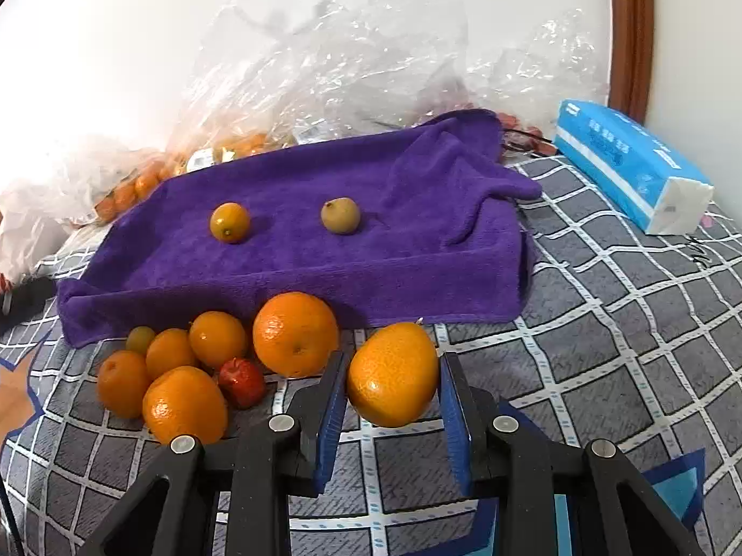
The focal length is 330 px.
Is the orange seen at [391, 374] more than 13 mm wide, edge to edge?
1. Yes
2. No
1. Yes
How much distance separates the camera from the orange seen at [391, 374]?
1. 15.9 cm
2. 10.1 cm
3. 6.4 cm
2. 10.1 cm
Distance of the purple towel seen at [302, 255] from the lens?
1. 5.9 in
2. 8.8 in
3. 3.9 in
2. 8.8 in
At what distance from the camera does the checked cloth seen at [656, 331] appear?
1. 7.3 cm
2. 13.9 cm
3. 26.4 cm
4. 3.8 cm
2. 13.9 cm
